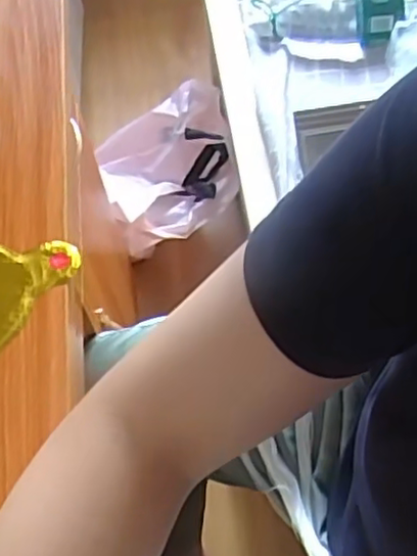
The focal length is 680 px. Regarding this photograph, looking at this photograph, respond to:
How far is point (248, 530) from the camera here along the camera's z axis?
1.01m

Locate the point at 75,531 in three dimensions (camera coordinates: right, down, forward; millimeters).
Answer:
(-64, 124, 338)

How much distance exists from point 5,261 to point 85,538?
25.3cm

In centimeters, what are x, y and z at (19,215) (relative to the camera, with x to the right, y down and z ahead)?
(-15.2, -5.1, 57.4)

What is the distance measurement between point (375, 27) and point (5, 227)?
733mm

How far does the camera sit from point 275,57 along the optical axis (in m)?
1.10

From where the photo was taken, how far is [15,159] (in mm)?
590

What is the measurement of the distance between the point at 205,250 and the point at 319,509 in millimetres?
739

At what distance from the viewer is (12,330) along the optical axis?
50.5cm

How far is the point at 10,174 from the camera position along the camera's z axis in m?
0.59

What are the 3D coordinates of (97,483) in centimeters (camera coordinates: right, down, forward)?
(-5.4, 10.3, 34.4)

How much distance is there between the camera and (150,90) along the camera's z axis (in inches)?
68.37

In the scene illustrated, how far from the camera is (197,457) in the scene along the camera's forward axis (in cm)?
36.5

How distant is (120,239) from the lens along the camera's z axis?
1.18 meters

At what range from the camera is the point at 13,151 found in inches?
23.35

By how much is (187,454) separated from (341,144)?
0.18 metres
